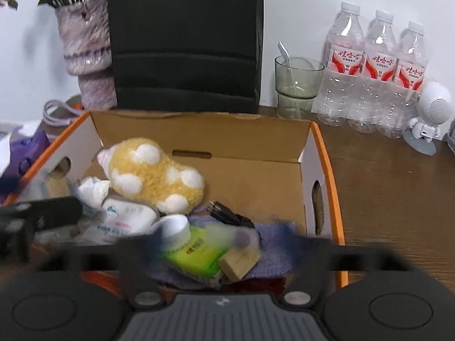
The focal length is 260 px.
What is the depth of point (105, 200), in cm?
24.5
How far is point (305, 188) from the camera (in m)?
0.303
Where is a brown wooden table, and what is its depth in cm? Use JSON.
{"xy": [411, 207], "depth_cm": 28.2}
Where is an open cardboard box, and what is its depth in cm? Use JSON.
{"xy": [305, 139], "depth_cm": 32.4}
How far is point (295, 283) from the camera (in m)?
0.064
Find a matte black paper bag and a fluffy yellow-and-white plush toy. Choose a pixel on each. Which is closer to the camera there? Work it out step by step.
Matte black paper bag: pixel (185, 20), depth ≈ 33.1 cm
Fluffy yellow-and-white plush toy: pixel (155, 176), depth ≈ 23.2 cm
Compare the depths: 23.2 < 33.1
Closer: fluffy yellow-and-white plush toy
